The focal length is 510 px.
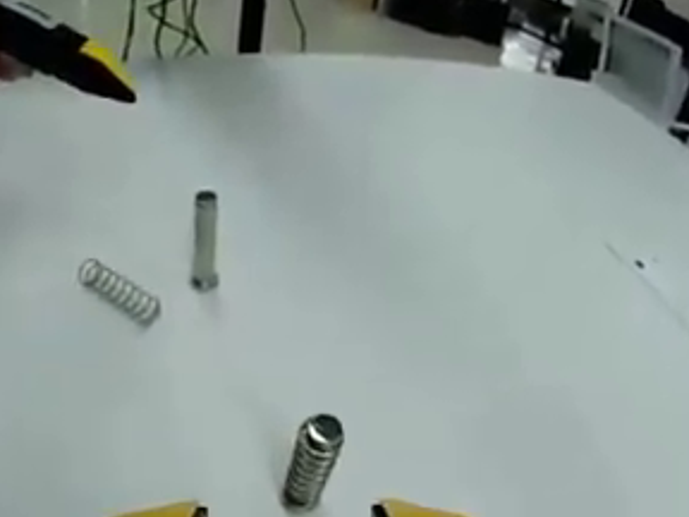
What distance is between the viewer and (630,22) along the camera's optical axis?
1972 mm

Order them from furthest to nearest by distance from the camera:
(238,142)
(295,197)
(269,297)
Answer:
(238,142), (295,197), (269,297)

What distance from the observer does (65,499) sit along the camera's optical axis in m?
0.16

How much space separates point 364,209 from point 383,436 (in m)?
0.19

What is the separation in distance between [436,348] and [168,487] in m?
0.16

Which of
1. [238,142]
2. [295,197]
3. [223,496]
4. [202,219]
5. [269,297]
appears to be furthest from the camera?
[238,142]

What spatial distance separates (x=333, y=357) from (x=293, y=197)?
0.15m

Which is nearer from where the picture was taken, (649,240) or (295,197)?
(295,197)

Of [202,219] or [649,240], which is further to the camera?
[649,240]

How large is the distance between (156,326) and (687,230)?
578 mm

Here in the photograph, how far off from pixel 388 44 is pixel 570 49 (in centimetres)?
182.8

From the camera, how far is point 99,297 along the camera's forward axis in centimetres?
25.2

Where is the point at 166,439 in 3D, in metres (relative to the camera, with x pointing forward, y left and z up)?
(0.197, 0.075, -0.077)

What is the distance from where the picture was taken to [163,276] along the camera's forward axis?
10.86 inches

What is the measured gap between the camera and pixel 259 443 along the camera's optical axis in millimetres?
207

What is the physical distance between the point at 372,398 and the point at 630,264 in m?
0.30

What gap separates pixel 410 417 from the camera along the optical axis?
23.5 cm

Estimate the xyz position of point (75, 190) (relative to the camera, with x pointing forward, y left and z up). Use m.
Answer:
(0.325, 0.190, 0.052)

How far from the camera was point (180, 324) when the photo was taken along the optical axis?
0.25m

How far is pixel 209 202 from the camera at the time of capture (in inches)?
9.55

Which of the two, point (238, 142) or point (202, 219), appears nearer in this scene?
point (202, 219)

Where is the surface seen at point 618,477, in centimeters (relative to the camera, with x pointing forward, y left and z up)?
(22.7, -15.2, -11.3)

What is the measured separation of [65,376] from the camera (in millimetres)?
208
